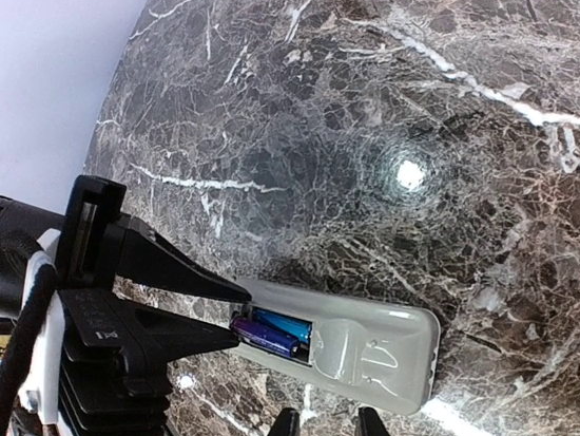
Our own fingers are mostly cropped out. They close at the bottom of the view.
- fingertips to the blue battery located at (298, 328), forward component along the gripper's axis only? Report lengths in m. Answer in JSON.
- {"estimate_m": 0.081}
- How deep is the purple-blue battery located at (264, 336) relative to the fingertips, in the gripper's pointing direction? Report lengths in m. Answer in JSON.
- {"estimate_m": 0.083}
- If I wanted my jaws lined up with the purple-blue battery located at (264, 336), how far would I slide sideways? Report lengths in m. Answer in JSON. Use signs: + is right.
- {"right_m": -0.034}
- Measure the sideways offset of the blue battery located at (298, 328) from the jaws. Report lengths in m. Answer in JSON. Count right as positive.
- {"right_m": -0.015}
